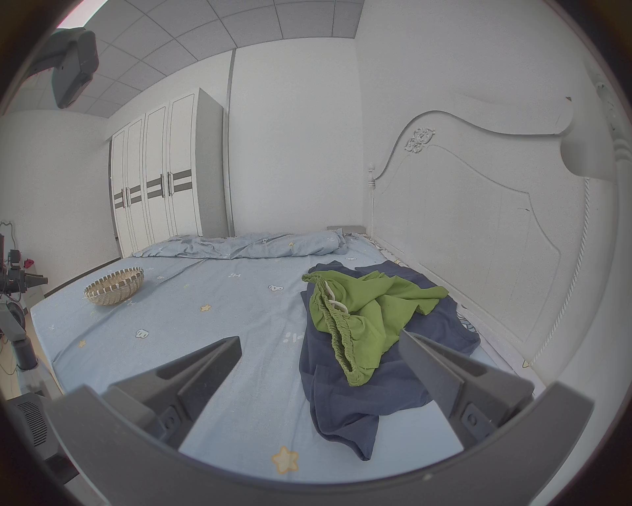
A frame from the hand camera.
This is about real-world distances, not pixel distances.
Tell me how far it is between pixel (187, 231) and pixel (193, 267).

I'd say 99.0 cm.

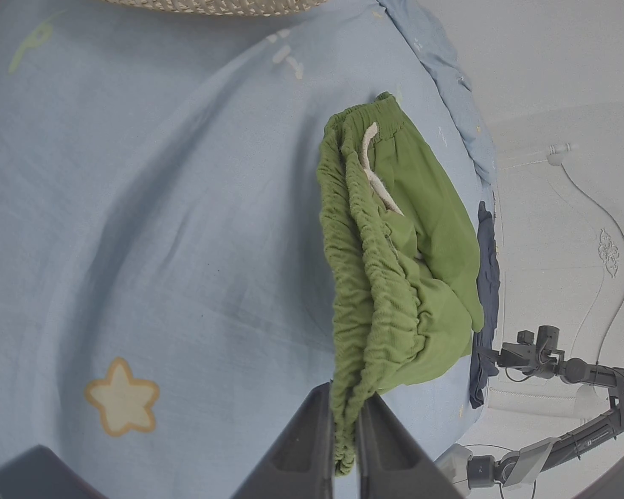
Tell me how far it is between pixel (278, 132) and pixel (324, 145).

I'd say 3.9 cm.

